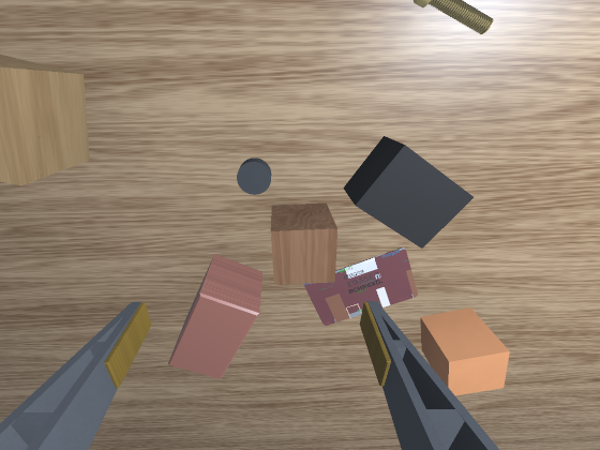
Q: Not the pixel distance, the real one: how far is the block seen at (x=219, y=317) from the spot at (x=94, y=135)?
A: about 0.141 metres
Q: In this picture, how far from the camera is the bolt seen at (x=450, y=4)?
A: about 0.138 metres
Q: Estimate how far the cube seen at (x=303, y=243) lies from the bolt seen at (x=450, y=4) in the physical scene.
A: about 0.147 metres
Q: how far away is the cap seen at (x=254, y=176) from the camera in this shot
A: about 0.169 metres
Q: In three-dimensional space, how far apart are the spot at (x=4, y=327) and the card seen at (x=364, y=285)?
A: about 0.316 metres
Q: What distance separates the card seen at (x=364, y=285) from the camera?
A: about 0.231 metres
